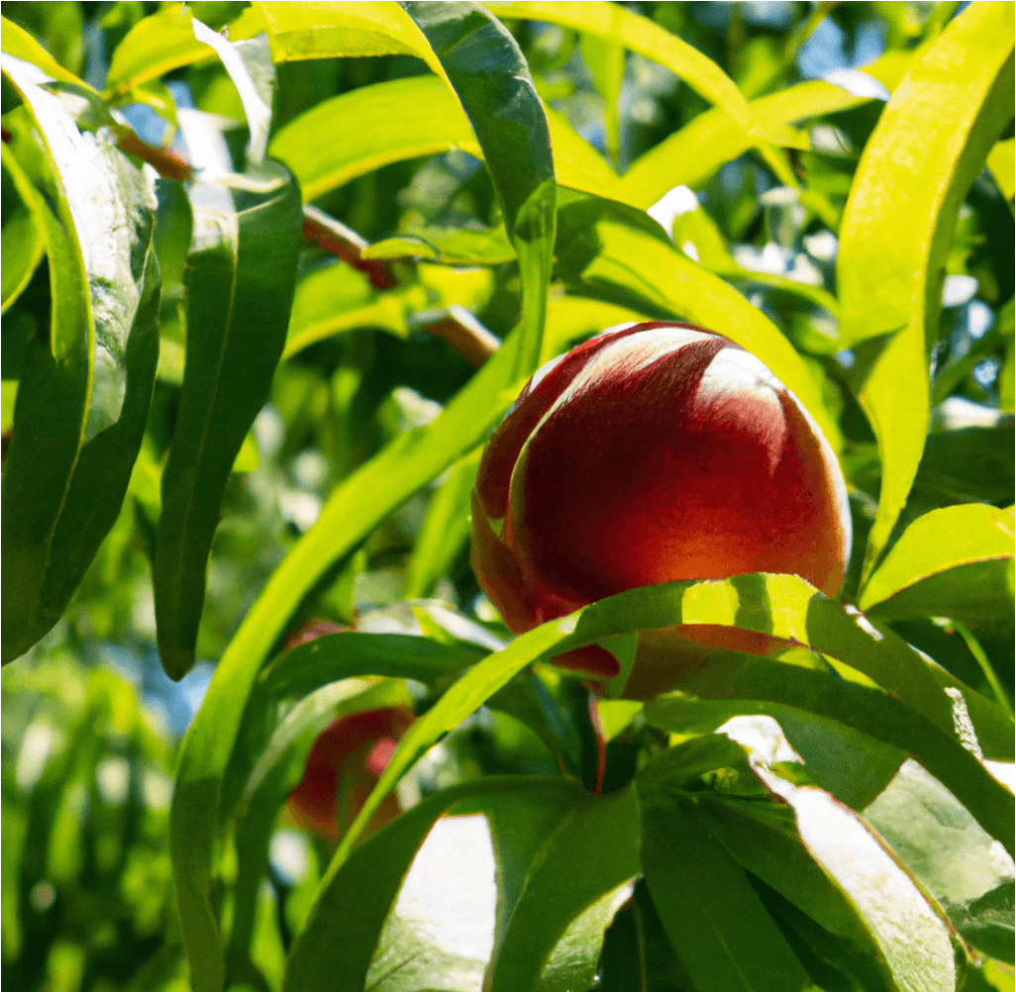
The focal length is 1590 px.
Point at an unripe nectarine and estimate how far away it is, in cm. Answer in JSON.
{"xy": [653, 484], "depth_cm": 26.6}
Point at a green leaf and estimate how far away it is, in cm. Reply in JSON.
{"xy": [223, 382], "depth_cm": 26.2}
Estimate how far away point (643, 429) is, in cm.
26.8
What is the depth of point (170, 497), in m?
0.260
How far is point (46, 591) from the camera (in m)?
0.250
